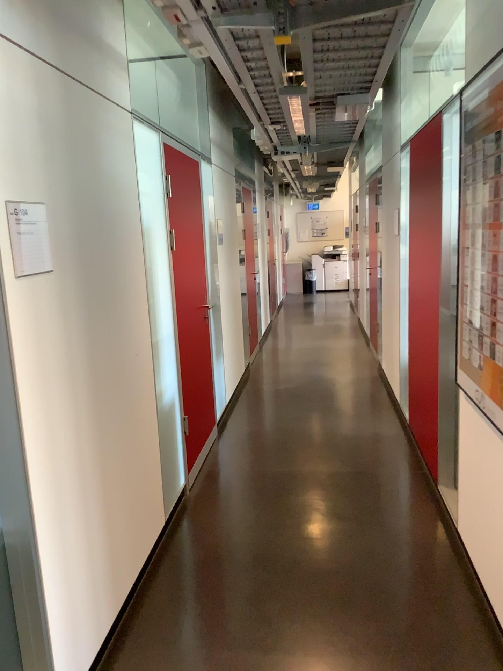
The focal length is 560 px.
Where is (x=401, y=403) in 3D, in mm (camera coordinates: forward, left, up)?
(4469, -1208, -606)

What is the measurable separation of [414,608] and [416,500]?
96cm

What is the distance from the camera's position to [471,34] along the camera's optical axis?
208 cm

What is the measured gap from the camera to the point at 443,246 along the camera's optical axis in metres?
2.48

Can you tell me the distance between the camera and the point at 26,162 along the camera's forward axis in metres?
1.64

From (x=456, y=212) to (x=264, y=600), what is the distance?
1847 mm

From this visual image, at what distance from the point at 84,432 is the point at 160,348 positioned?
984 mm

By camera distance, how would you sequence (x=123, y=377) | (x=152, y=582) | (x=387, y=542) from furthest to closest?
(x=387, y=542), (x=152, y=582), (x=123, y=377)

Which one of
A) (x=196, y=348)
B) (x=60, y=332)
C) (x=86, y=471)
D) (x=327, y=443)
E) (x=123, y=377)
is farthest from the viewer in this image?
(x=327, y=443)

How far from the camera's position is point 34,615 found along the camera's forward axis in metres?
1.70

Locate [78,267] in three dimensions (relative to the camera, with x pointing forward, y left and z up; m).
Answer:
(1.99, 0.61, 0.22)

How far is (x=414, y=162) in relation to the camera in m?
3.47

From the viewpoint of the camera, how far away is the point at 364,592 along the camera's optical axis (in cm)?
244

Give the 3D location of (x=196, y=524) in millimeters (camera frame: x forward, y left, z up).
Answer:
(3082, 298, -1085)

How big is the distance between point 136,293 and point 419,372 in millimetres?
1989

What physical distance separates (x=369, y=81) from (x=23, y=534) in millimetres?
2537

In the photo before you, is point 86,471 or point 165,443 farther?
point 165,443

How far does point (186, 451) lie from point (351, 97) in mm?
2318

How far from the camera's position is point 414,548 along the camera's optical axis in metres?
2.76

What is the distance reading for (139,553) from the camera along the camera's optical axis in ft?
8.51

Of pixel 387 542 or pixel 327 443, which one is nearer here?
pixel 387 542

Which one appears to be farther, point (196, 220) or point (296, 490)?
point (196, 220)

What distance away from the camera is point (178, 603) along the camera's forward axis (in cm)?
243
